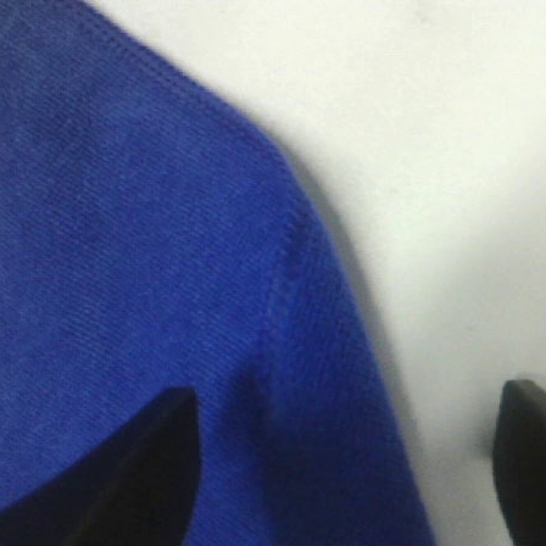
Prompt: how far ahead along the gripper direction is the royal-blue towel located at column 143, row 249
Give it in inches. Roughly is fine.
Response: 1 inch

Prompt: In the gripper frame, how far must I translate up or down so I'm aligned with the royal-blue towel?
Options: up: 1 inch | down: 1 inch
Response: up: 1 inch

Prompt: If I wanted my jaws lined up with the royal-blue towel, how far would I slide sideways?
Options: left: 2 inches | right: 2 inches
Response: left: 2 inches

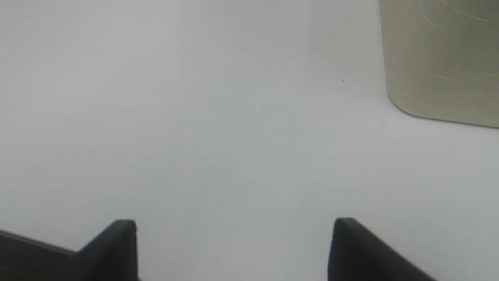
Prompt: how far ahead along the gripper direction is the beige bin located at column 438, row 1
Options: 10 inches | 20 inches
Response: 10 inches

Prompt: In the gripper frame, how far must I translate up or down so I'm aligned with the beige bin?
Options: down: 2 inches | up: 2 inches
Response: up: 2 inches

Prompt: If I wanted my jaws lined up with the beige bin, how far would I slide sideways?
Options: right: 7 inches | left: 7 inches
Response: right: 7 inches

